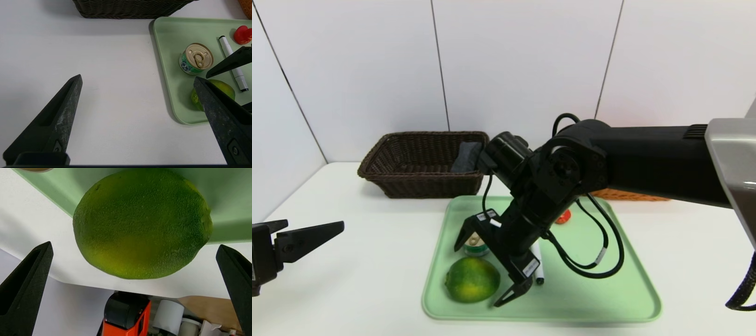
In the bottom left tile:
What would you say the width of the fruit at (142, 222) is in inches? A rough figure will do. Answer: 3 inches
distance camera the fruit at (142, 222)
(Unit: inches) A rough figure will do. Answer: 4 inches
